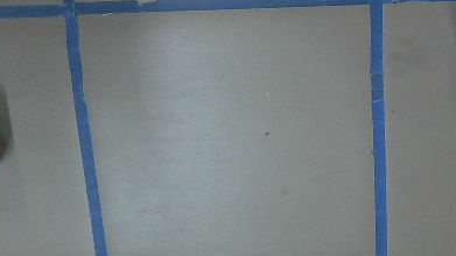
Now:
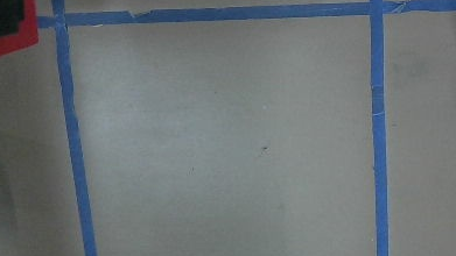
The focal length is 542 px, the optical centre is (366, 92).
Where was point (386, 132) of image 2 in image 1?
[385, 118]
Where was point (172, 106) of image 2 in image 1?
[177, 92]
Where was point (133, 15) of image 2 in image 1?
[141, 4]
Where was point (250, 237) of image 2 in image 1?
[253, 220]
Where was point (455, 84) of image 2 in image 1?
[452, 72]
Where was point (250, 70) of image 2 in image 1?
[253, 57]
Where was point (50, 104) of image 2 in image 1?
[60, 90]
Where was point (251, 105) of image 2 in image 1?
[254, 91]
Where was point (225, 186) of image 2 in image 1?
[229, 170]
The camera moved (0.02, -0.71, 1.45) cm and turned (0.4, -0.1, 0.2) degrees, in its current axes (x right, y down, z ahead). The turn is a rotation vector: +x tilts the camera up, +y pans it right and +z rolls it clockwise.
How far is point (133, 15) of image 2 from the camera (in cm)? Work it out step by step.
Same point in image 1: (141, 4)
Lens distortion: small
Corrected for the turn = (141, 4) rotated by (-0.4, 0.1, -0.2) degrees = (142, 9)
Parallax in x = 142 − 133 = 9 px, too small to triangulate
Estimated depth ≈ 42.0 cm
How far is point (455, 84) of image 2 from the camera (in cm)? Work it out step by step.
Same point in image 1: (452, 72)
Lens distortion: small
Corrected for the turn = (452, 72) rotated by (-0.4, 0.1, -0.2) degrees = (453, 75)
Parallax in y = 75 − 84 = -9 px, too small to triangulate
Estimated depth ≈ 43.2 cm
